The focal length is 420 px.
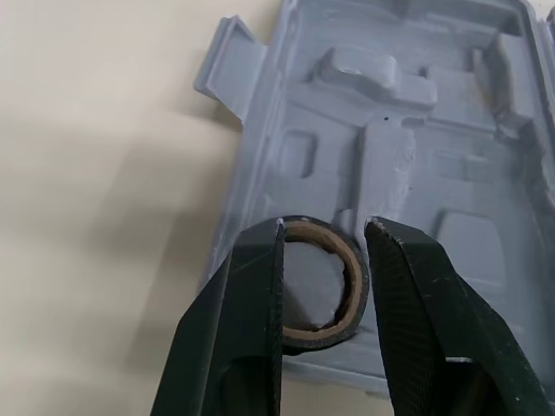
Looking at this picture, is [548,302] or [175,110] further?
[175,110]

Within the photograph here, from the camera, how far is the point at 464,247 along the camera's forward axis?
0.142 meters

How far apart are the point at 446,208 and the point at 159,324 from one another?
0.105 m

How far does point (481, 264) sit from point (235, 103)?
10.0 centimetres

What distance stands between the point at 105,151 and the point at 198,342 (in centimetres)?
11.7

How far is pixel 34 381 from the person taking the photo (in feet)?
0.389

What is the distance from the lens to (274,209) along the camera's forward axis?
14.2 centimetres

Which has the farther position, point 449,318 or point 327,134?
point 327,134

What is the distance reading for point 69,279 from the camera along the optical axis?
134 millimetres

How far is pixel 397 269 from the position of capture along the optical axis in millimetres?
75

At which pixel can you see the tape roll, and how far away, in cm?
(322, 298), 12.5 cm

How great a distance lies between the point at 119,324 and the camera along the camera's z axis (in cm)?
12.8

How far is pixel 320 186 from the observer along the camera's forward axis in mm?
150

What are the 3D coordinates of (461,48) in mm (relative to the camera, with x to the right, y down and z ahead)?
(89, -77, 199)

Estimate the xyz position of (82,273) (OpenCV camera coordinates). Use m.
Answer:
(-0.062, 0.021, 0.135)

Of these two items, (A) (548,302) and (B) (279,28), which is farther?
(B) (279,28)

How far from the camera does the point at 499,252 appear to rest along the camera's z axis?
0.464 feet

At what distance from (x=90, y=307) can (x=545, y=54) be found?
0.694 feet
